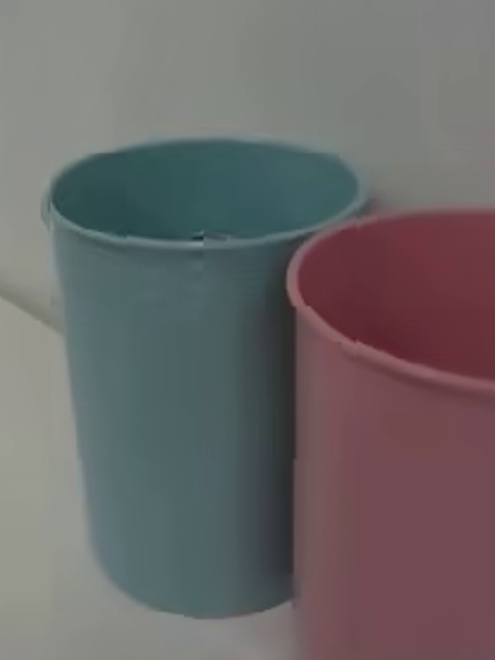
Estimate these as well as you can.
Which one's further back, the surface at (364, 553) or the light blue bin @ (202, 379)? The light blue bin @ (202, 379), I'd say.
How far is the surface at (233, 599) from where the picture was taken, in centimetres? Around 51 centimetres.
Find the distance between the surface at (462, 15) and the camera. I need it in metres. Looks like 0.45 metres.
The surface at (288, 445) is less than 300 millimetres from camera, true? No.
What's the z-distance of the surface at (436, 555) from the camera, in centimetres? About 35 centimetres.
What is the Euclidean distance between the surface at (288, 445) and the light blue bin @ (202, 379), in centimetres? Approximately 6 centimetres.
